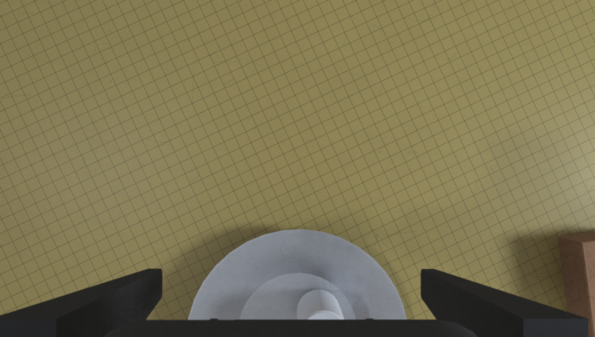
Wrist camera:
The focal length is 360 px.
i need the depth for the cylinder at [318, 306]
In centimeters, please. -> 24.1 cm
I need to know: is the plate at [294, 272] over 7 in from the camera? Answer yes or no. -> yes
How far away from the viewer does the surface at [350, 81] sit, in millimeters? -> 281 mm
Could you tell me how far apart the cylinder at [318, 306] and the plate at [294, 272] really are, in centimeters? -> 4.0 cm
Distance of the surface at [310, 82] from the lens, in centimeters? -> 28.0 cm
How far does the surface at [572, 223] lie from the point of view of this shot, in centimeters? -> 28.5 cm
